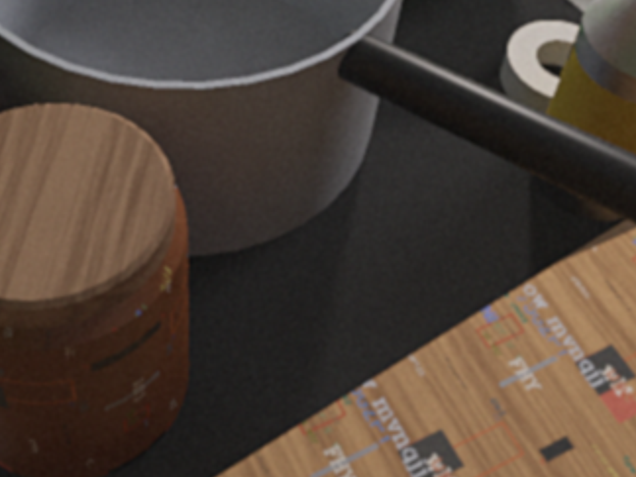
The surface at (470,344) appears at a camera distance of 55.3 inches.
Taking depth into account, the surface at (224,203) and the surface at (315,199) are 2.1 inches apart.
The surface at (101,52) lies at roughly 20.8 inches from the camera.
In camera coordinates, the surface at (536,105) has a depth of 20.8 inches.
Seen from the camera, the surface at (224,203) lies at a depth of 17.1 inches.
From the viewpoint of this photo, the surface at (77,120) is 13.4 inches away.
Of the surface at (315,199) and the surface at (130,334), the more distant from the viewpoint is the surface at (315,199).
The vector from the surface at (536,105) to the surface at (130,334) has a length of 11.3 inches.
